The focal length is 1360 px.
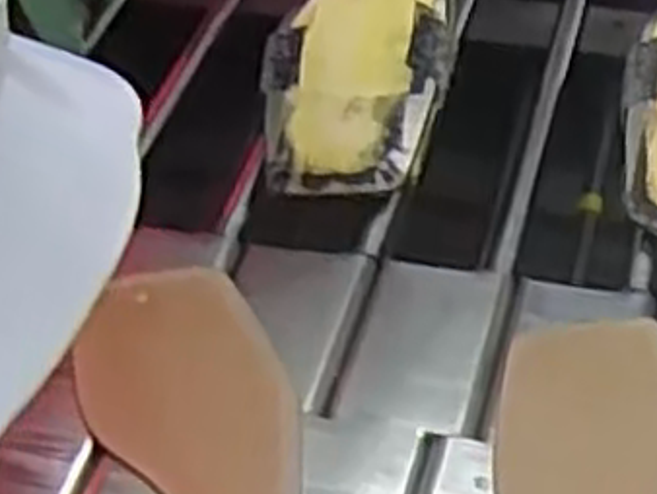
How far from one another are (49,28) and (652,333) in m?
0.31

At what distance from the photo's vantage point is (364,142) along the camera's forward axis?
643 mm

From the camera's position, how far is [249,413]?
554mm

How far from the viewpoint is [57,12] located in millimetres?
661

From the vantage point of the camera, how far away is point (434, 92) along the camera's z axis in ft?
2.12

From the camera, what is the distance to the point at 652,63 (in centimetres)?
62.8

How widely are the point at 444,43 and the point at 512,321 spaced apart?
14.7 cm

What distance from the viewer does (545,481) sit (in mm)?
516

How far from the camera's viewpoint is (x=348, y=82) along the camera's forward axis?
0.65m

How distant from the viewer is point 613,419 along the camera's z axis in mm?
531

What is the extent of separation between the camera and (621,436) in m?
0.53

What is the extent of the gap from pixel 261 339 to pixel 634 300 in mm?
163

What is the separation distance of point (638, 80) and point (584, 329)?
13.3 centimetres

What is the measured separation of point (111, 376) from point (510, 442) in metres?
0.17

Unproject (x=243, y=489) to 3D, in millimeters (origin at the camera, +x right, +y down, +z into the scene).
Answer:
(-32, 93, 524)

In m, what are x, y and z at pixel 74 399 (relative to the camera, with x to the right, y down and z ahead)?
(-0.102, 0.062, 0.565)

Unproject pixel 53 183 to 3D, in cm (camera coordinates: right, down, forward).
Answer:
(-7.8, -1.7, 40.6)

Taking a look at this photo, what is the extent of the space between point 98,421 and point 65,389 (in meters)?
0.03
